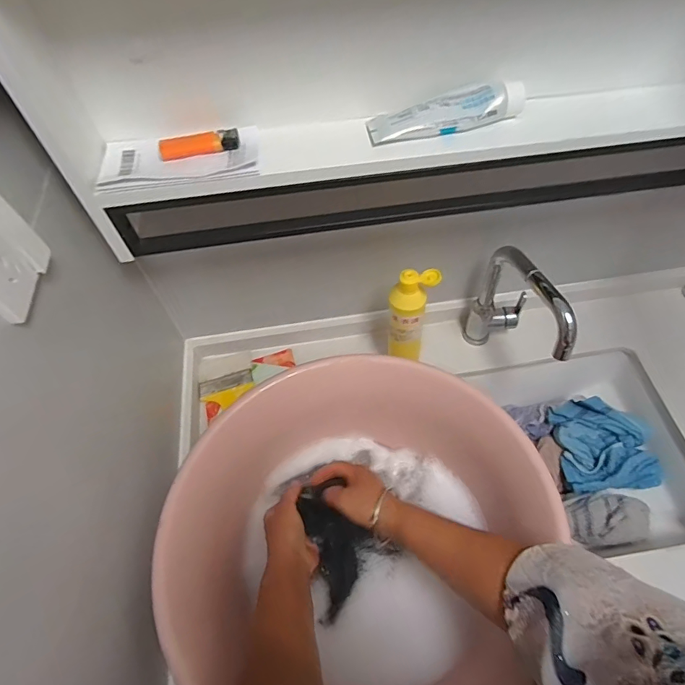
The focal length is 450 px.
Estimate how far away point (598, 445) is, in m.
0.736
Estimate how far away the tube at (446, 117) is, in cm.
47.6
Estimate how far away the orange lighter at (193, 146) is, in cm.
46.8
